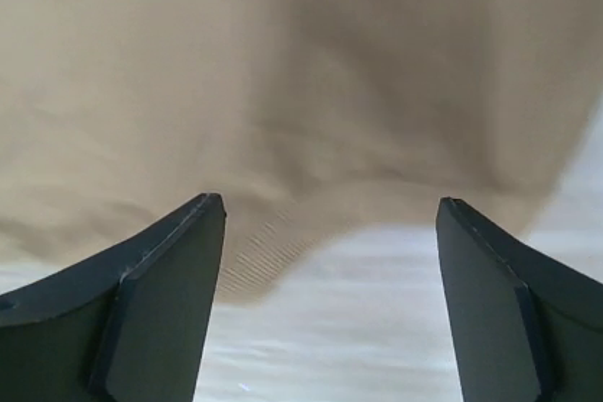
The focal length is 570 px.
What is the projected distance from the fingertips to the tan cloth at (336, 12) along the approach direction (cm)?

7.4 cm ahead.

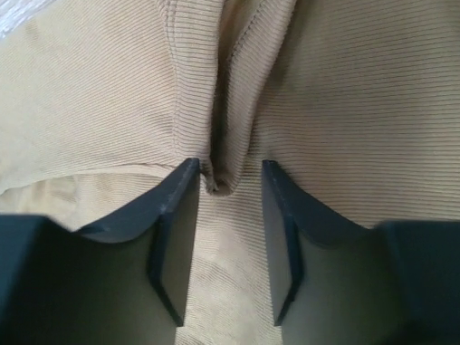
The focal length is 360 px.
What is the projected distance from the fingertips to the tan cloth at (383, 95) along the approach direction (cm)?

0.6 cm ahead.

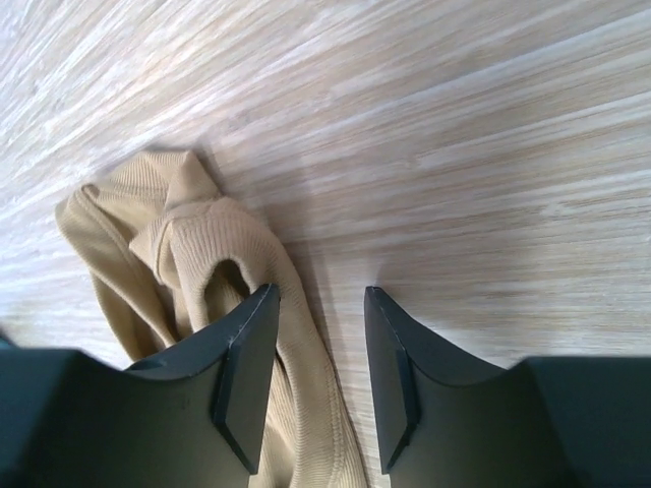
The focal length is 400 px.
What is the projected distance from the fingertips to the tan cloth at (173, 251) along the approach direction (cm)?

1.5 cm ahead.

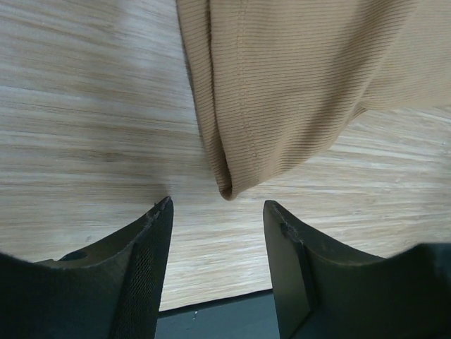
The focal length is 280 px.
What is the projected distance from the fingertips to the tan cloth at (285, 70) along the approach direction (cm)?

5.1 cm ahead.

